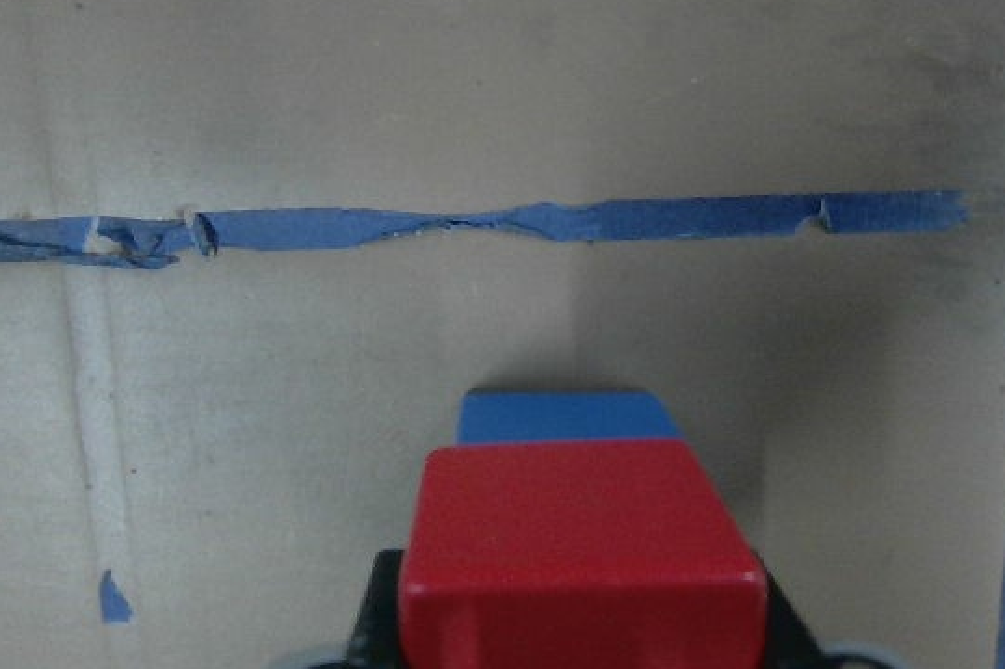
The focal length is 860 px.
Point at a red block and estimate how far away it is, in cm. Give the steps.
Location: (582, 586)
Endpoints: (400, 585), (764, 585)
Apparent span = 764 - 400 = 364 px
Actual span ≈ 4.8 cm
Depth = focal length · actual span / apparent span = 860 · 4.8 / 364 = 11.3 cm
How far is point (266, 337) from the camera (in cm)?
21.5
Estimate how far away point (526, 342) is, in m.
0.216
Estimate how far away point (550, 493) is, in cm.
13.7
